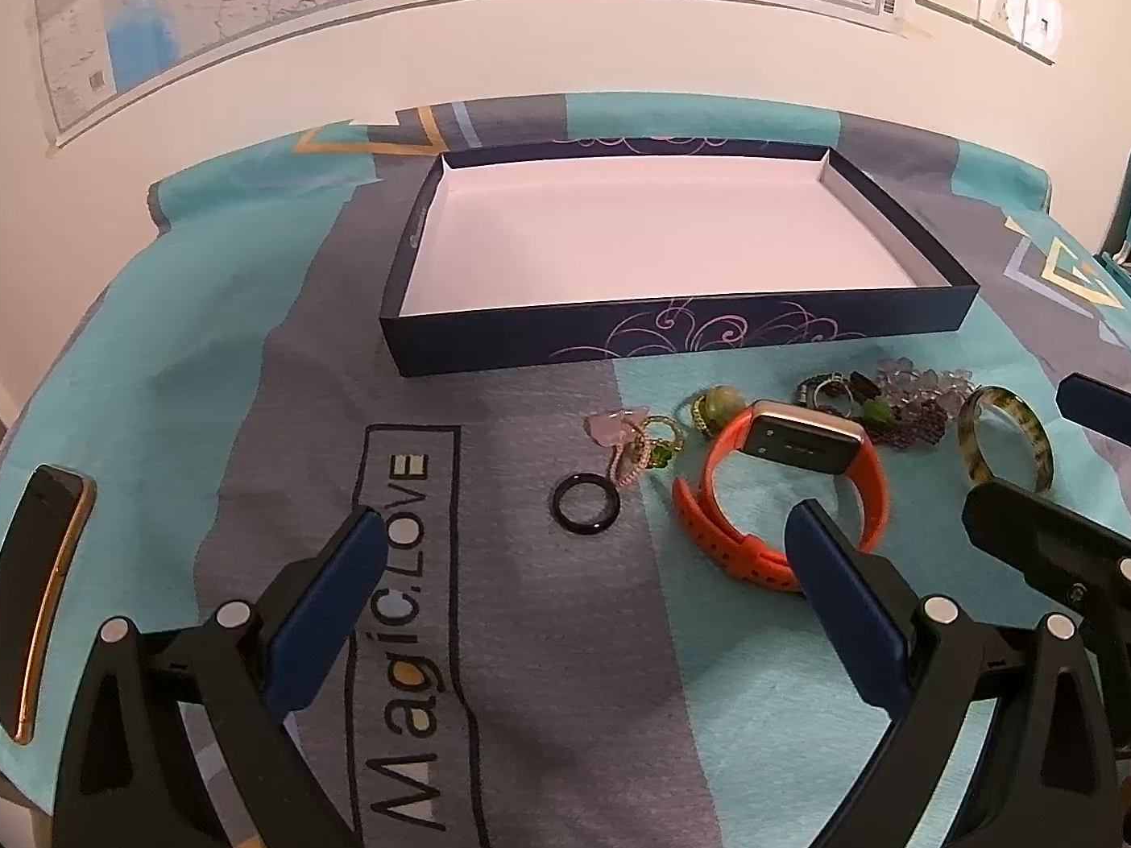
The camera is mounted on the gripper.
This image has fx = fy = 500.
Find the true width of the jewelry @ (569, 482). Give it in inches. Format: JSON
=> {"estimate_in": 0.9}
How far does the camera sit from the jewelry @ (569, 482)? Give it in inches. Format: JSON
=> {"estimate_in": 6.5}
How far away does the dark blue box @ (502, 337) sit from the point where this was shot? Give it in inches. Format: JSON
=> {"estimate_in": 7.4}
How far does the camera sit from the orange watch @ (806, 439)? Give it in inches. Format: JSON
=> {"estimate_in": 6.2}
